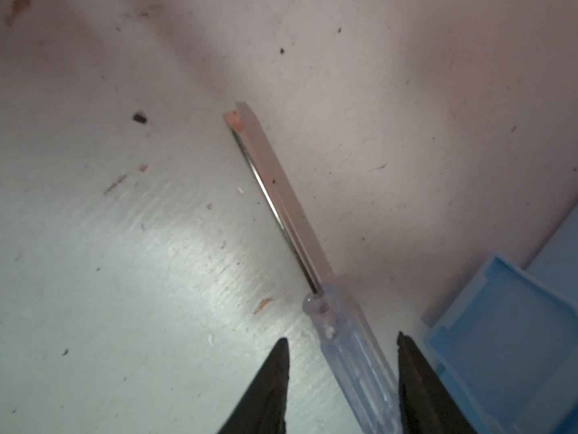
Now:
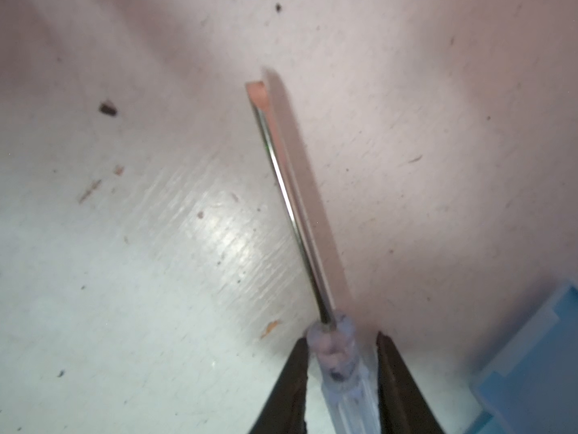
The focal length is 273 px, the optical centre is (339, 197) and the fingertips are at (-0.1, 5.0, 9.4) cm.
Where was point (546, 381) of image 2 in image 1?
[478, 327]
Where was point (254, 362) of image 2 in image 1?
[247, 336]
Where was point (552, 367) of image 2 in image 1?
[483, 317]
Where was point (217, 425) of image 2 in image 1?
[209, 399]
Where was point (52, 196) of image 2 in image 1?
[81, 188]
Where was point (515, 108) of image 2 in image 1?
[451, 132]
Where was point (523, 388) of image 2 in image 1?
[462, 336]
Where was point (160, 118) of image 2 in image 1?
[183, 127]
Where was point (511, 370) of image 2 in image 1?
[454, 324]
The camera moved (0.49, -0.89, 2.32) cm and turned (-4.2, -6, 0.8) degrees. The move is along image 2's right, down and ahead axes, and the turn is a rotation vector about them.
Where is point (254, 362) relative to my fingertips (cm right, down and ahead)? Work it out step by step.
Same point in image 1: (247, 336)
Lens distortion: small
Corrected for the turn = (247, 336) rotated by (4.2, 6, -0.8) degrees = (282, 309)
Shift in y = 309 − 362 = -53 px
Pixels from centre = 309 − 197 = 112 px
Depth = (focal length × move down − pixels from centre × move ahead) / shift = (273 × (-0.89) − 112 × 2.32) / (-53) = (-242.97 − 259.84) / (-53) = -502.81 / (-53) = 9.5 cm
Right of the camera ≈ -3.0 cm
Down from the camera ≈ 5.4 cm
From the fingertips = (right, down, depth) − fingertips = (-3.0, 5.4, 9.5) − (-0.1, 5.0, 9.4) = (-2.9, 0.4, 0.1) cm
Is that point where the fingertips would close? maybe
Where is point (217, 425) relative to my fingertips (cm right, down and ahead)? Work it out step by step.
Same point in image 1: (209, 399)
Lens distortion: small
Corrected for the turn = (209, 399) rotated by (4.2, 6, -0.8) degrees = (250, 364)
Shift in y = 364 − 425 = -61 px
Pixels from centre = 364 − 197 = 167 px
Depth = (focal length × move down − pixels from centre × move ahead) / shift = (273 × (-0.89) − 167 × 2.32) / (-61) = (-242.97 − 387.44) / (-61) = -630.41 / (-61) = 10.3 cm
Right of the camera ≈ -4.6 cm
Down from the camera ≈ 8.1 cm
From the fingertips = (right, down, depth) − fingertips = (-4.6, 8.1, 10.3) − (-0.1, 5.0, 9.4) = (-4.5, 3.1, 0.9) cm
Is that point where the fingertips would close? no
